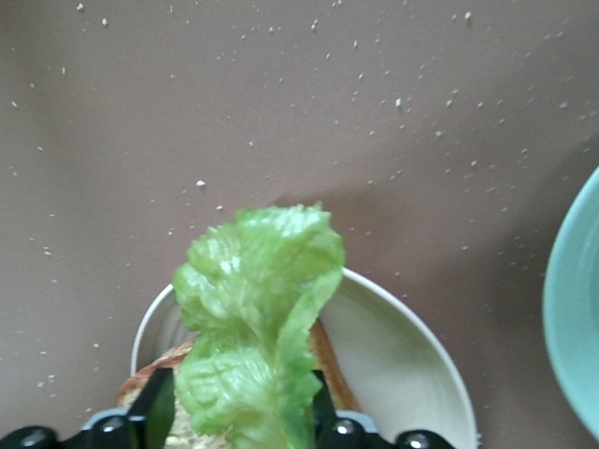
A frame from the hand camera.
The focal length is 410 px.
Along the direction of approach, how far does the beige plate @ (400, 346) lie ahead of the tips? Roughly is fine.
0.04 m
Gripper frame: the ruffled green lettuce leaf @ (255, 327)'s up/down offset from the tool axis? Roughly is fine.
up by 0.03 m
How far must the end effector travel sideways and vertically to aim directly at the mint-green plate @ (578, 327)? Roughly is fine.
right by 0.14 m, then up by 0.02 m
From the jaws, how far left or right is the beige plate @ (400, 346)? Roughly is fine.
right by 0.08 m
